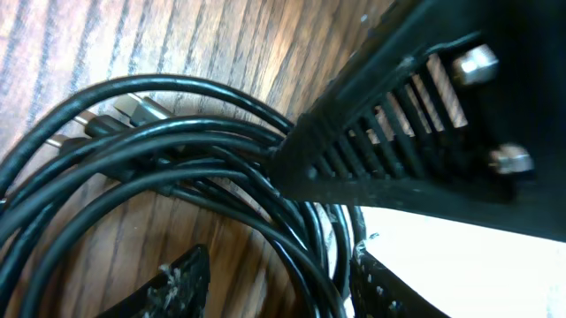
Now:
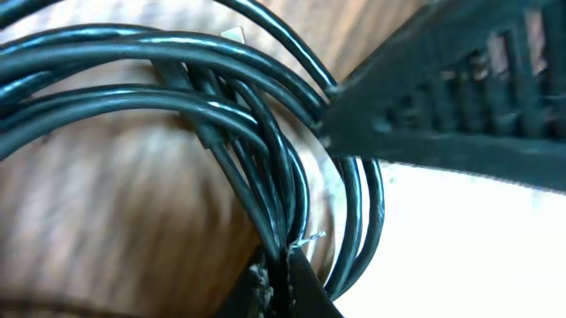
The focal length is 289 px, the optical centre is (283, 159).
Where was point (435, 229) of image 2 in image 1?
[385, 255]
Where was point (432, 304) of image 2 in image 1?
out of view
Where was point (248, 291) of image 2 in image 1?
on the gripper
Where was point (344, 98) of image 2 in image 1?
moved
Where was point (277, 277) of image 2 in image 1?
moved
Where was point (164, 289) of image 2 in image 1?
out of view
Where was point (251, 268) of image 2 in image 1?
on the gripper
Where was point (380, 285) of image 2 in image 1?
out of view
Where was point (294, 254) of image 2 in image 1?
on the gripper
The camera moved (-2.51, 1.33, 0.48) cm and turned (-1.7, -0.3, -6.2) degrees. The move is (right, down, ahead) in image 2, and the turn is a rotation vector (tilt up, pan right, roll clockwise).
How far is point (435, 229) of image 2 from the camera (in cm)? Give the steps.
Match in image 1: (385, 255)
Lens distortion: small
Without the rotation = (385, 255) rotated by (1.7, 0.3, 6.2) degrees = (375, 256)
Disparity in x = 375 - 435 = -60 px
Pixels from centre = 375 - 283 = 92 px
Depth = (focal length · move right - pixels from centre · move ahead) / disparity = (289 · (-2.51) - 92 · 0.48) / (-60) = (-725.39 - 44.16) / (-60) = -769.55 / (-60) = 12.8 cm
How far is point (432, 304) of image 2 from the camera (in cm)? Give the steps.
Match in image 1: out of view, so can't triangulate
Estimated depth ≈ 12.7 cm
